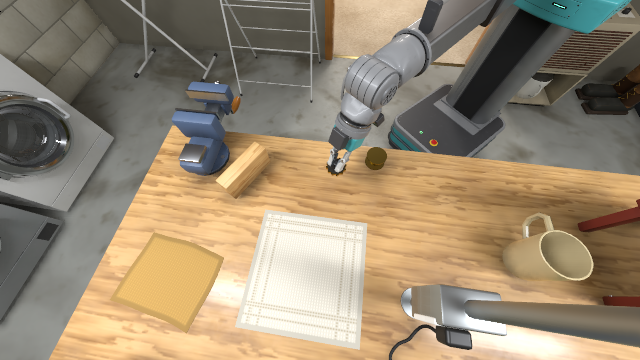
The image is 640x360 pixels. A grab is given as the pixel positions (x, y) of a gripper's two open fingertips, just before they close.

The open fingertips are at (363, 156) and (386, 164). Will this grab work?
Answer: Yes

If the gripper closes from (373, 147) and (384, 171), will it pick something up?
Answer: Yes

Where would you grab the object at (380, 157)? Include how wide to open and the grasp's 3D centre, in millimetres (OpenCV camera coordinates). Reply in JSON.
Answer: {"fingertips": [[362, 156], [387, 164]], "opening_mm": 72, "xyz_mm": [152, -55, 645]}

